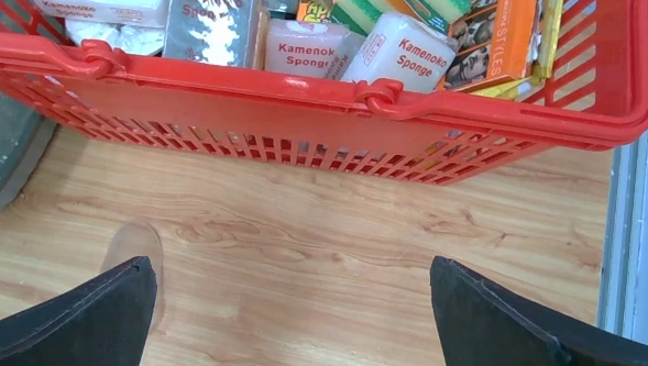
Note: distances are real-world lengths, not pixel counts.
| the spot at (x=259, y=114) ↔ the spot at (x=6, y=204) distance | 298 mm |
| depth to the spot at (x=616, y=215) | 511 mm |
| which nearer the spot at (x=326, y=168) or the spot at (x=473, y=76) | The spot at (x=473, y=76) |
| depth at the spot at (x=6, y=204) | 436 mm |
